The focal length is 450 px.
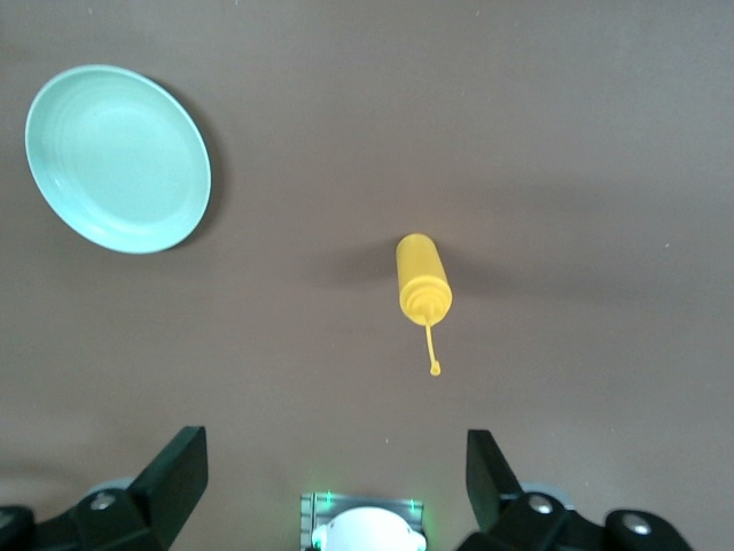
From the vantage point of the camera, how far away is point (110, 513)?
3.98 inches

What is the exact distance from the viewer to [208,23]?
44.3 centimetres

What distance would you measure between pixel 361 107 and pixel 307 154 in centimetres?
7.8

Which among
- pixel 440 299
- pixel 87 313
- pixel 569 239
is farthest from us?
pixel 87 313

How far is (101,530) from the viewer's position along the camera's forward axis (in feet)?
0.312

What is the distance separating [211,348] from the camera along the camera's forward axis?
0.599m

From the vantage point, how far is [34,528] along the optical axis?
4.03 inches

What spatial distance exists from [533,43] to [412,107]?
134 mm

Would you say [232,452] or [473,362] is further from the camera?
[232,452]

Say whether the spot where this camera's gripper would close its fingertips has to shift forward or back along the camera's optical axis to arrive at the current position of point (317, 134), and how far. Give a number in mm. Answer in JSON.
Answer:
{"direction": "forward", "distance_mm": 319}

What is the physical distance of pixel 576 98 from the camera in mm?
461

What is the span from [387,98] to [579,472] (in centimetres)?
60.8

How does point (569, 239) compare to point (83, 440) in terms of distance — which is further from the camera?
point (83, 440)

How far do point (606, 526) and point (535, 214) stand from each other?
45.5 cm

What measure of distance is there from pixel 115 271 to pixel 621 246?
0.622 metres

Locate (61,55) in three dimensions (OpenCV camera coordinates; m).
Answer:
(-0.322, -0.231, 0.459)

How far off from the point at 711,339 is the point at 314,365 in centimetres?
52.2

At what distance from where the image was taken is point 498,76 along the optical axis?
0.455 m

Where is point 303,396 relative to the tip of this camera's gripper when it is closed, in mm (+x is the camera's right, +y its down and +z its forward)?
(-83, 109, 464)

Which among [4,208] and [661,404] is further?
[661,404]

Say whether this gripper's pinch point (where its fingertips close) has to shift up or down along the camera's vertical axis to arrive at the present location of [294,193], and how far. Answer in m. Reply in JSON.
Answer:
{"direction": "up", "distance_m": 0.156}

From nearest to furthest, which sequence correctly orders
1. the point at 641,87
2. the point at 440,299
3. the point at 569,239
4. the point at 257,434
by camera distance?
the point at 440,299, the point at 641,87, the point at 569,239, the point at 257,434

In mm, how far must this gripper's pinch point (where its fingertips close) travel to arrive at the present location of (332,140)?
385

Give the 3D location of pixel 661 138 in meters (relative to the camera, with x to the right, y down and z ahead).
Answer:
(0.315, -0.150, 0.474)

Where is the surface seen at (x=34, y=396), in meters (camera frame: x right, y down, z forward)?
(-0.488, 0.174, 0.641)

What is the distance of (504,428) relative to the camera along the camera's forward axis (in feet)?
2.102

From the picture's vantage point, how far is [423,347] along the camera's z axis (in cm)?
58.9
